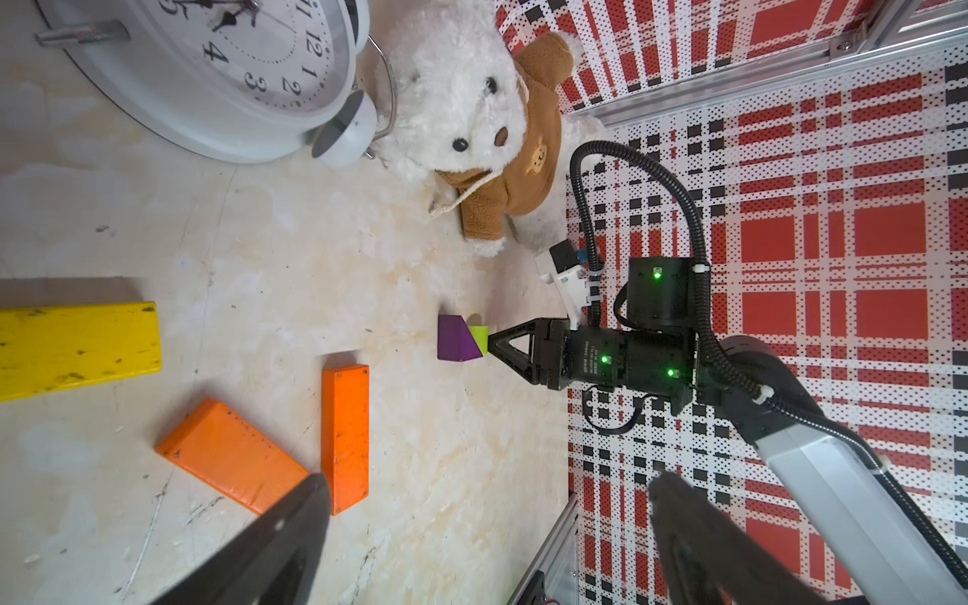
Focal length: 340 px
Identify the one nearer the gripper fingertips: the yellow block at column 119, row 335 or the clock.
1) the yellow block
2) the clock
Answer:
1
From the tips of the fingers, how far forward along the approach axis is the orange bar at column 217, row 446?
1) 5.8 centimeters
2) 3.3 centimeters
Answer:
1
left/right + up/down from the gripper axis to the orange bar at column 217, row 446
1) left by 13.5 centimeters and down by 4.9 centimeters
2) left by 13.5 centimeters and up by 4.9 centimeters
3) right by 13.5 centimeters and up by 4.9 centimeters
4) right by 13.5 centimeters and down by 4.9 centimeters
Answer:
1
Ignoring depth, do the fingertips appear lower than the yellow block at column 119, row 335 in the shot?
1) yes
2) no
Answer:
1
